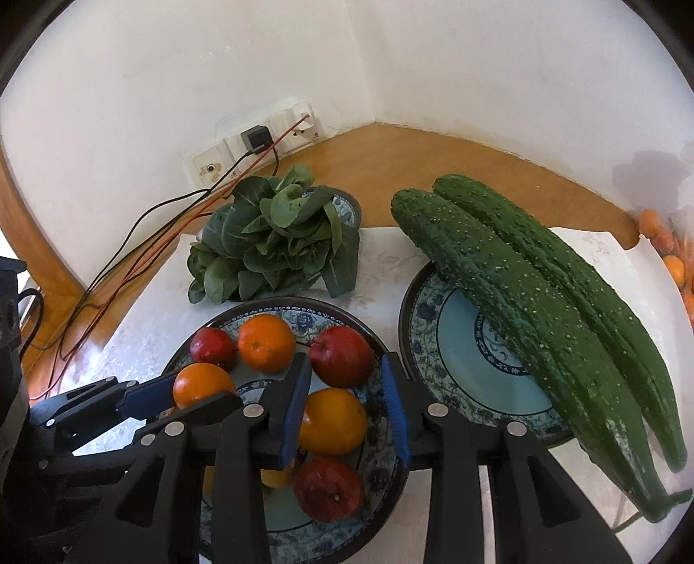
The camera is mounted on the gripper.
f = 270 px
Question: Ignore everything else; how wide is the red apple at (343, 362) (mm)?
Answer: Roughly 32 millimeters

